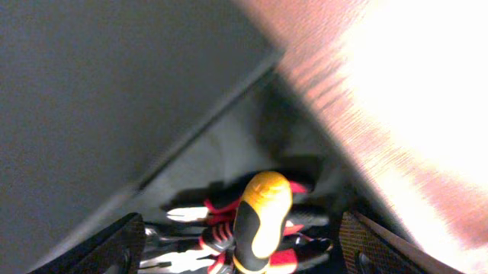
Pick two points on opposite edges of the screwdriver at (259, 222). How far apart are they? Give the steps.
Physical size: about 2.7 cm
Edge pixels: (236, 216), (283, 229)
Size in pixels = sqrt((283 - 236)^2 + (229 - 216)^2) = 49 px
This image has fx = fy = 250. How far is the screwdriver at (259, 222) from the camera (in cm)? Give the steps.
Distance = focal length * physical size / size in pixels = 250 * 2.7 / 49 = 13.8 cm
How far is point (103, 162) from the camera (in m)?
0.09
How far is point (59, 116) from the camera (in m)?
0.10
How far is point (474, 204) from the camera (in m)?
0.23
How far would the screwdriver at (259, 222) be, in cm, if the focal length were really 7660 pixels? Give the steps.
Distance = focal length * physical size / size in pixels = 7660 * 2.7 / 49 = 422.1 cm
